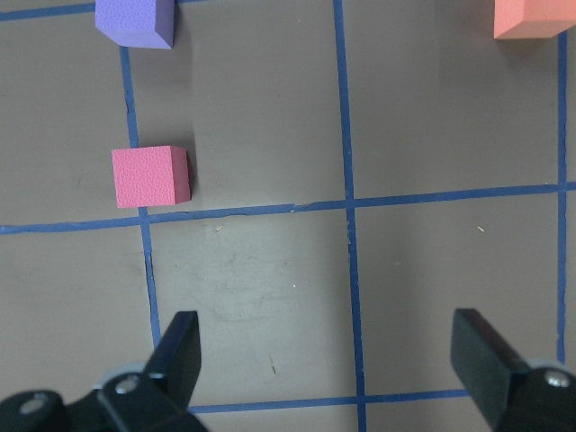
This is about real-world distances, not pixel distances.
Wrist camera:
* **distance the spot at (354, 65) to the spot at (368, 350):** 33.1 centimetres
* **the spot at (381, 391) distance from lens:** 51.1 centimetres
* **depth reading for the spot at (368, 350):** 50.5 centimetres
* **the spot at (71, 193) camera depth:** 48.9 centimetres
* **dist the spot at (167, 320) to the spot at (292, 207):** 20.4 centimetres
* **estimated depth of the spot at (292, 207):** 48.6 centimetres
